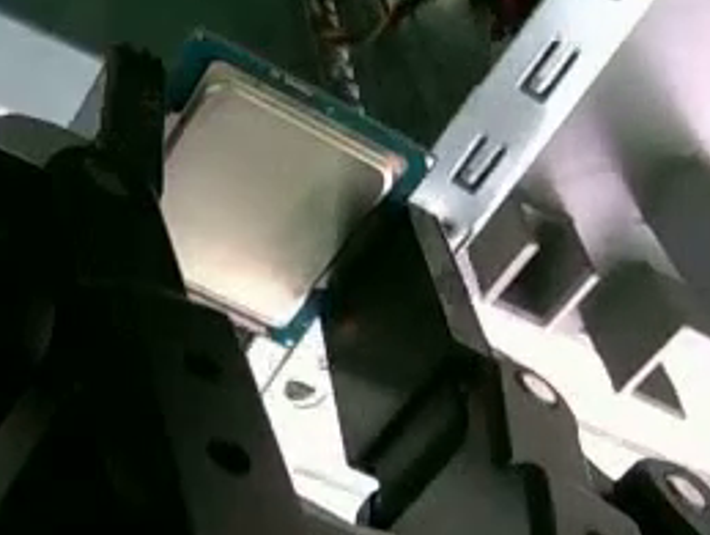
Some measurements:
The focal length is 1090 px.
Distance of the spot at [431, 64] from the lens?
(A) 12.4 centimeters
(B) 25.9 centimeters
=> B
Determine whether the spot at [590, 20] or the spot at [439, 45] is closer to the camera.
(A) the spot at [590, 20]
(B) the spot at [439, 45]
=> A
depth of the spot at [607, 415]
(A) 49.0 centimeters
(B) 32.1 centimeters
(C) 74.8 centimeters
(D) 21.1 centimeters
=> A
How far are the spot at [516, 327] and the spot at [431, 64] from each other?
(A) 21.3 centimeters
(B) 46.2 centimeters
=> A
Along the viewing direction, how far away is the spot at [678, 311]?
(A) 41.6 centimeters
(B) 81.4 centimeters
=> A
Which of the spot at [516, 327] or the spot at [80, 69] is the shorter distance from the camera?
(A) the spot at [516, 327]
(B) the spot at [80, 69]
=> B
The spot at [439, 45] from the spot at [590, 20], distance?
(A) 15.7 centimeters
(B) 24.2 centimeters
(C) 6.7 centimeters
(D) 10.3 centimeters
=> C
